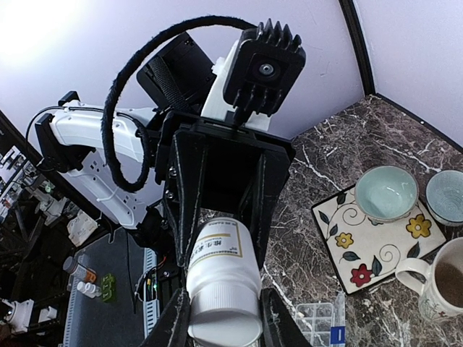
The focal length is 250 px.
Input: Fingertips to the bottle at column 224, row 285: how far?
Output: Close to 13 mm.
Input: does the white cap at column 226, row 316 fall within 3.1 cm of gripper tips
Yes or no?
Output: Yes.
